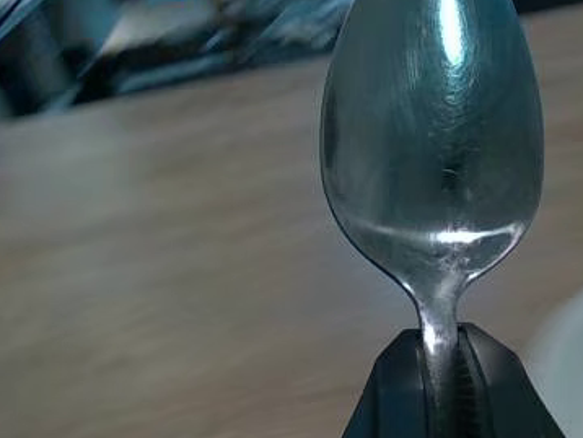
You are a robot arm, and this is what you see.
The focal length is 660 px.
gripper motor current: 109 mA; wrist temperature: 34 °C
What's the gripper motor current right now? 109 mA.
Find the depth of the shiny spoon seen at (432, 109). 12.1 centimeters
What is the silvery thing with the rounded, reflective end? A metal spoon.
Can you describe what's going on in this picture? A black gripper is holding a metal spoon by its handle, with the bowl pointing away from the gripper. Below is a blurry, light brown surface that looks like wood, with dark, cluttered shapes at the top left and part of something pale at the right edge.
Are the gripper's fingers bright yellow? No, they're black.
